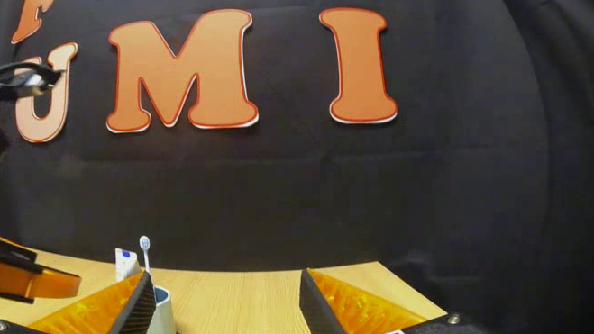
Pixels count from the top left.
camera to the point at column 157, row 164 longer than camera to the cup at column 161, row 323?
yes
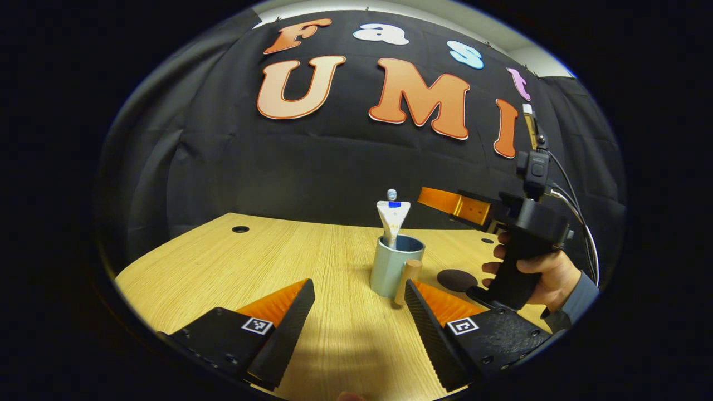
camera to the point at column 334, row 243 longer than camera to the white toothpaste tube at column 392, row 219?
yes
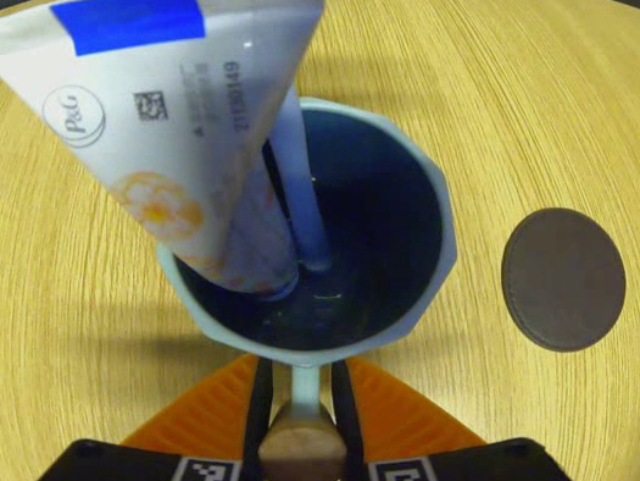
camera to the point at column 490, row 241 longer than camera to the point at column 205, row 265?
yes
